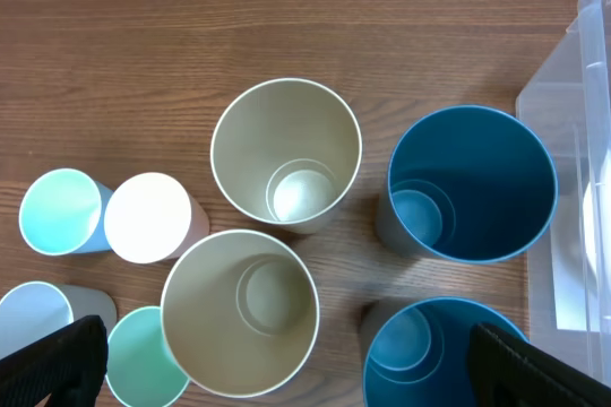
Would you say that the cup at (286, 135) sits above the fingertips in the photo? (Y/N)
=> Y.
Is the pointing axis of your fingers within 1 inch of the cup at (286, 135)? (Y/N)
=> Y
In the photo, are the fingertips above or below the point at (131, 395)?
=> The fingertips appear above the point at (131, 395) in the photo.
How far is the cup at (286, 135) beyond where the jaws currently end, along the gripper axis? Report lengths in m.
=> About 0.229 metres along the axis.
